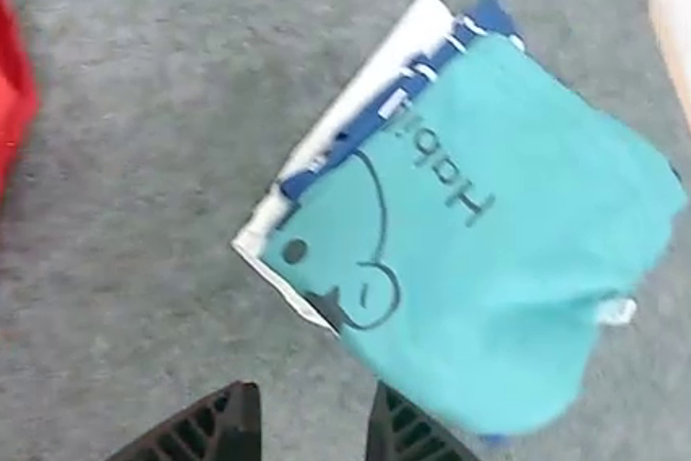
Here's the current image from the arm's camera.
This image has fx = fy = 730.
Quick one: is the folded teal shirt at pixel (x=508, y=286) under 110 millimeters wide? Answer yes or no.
No.

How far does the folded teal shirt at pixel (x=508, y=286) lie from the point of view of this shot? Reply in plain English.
From the lens, the folded teal shirt at pixel (x=508, y=286) is about 31.6 centimeters away.

